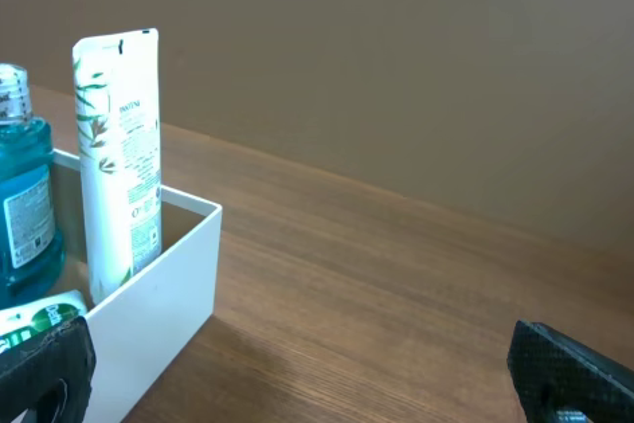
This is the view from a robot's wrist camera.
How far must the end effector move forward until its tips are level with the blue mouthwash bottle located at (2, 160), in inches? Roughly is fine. I'd say 7 in.
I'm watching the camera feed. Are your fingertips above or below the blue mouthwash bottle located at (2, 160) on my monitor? The fingertips appear below the blue mouthwash bottle located at (2, 160) in the image.
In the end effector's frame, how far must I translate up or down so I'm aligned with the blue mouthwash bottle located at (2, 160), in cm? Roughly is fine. Move the gripper 3 cm down.
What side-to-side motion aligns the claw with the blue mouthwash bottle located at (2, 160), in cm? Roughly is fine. That's 19 cm to the left.
